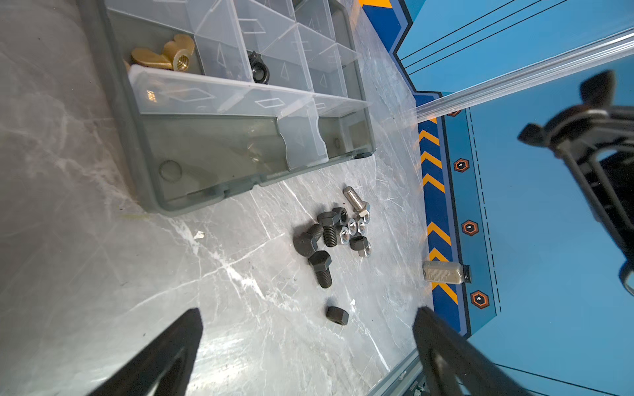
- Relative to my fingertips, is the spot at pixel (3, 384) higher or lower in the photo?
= lower
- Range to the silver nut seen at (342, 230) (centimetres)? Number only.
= 31
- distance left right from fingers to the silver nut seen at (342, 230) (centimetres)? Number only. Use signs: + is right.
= 5
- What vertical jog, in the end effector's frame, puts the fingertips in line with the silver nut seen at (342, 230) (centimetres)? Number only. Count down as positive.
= 9
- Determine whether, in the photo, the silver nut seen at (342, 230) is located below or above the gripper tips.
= above
